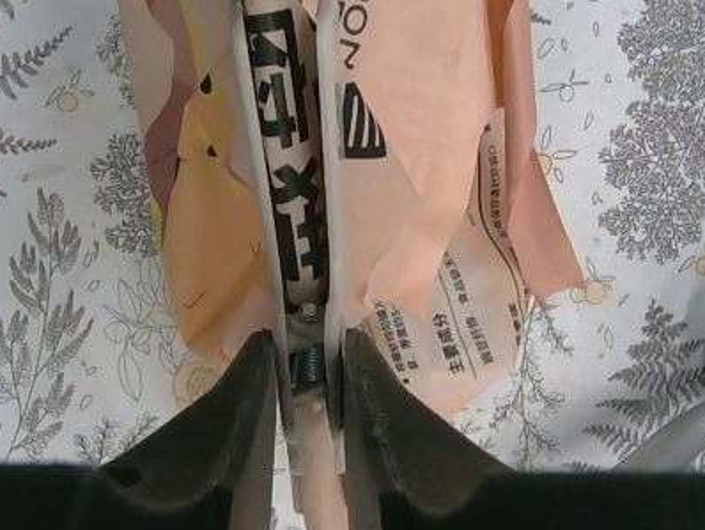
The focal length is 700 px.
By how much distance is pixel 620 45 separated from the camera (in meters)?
0.298

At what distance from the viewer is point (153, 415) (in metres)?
0.282

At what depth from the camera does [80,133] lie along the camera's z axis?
264 millimetres

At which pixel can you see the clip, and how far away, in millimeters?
(266, 217), 131 millimeters

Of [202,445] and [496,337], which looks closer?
[202,445]

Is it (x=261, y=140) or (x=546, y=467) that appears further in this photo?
(x=546, y=467)

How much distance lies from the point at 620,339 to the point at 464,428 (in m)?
0.080

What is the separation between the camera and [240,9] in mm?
123

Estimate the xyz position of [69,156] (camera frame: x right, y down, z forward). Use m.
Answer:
(-0.110, -0.042, 0.265)

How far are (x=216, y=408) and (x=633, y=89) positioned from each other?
0.263 metres

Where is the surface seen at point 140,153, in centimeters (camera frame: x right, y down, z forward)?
(-8.3, -4.4, 26.9)

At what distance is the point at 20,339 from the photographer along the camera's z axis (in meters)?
0.269

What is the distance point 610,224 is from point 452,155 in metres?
0.147

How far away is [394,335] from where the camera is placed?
0.192 metres

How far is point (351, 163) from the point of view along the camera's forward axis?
0.151 meters

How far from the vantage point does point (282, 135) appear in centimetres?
12.8

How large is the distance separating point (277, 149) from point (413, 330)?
8.5cm

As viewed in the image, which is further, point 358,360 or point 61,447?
point 61,447

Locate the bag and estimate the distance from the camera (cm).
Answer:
[408,57], 17.3 cm
